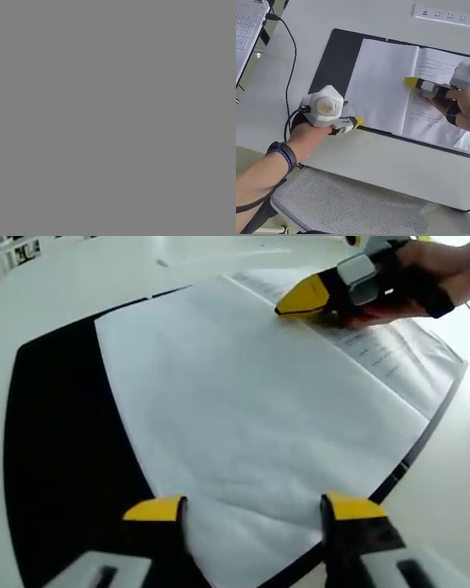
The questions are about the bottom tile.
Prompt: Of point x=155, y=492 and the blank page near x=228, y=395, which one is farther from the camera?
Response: blank page near x=228, y=395

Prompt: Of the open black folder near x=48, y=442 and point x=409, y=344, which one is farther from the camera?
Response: point x=409, y=344

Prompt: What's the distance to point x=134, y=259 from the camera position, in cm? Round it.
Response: 41

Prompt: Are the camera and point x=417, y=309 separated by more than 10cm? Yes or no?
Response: yes

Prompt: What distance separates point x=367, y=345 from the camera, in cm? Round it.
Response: 22

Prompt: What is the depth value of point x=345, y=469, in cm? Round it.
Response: 14

